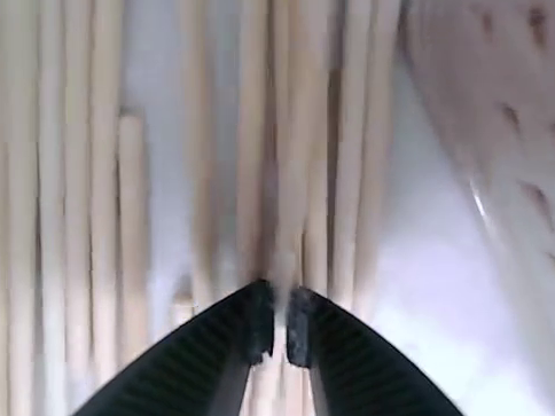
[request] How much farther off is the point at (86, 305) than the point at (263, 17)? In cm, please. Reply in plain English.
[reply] by 2.1 centimetres
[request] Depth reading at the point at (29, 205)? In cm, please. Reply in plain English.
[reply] About 13.3 centimetres.
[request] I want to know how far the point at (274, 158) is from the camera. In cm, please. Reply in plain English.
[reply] Maybe 13.4 centimetres.
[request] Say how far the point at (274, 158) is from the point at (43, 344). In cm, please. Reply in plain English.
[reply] roughly 8.0 centimetres
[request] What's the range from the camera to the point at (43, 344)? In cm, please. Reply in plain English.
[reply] Somewhere near 14.2 centimetres.
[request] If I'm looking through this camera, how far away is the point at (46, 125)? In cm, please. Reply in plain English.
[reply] I'd estimate 12.5 centimetres.
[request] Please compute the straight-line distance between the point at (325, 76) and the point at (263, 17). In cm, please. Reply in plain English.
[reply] I get 2.0 centimetres.
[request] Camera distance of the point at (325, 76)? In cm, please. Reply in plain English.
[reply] It's about 12.4 centimetres away.
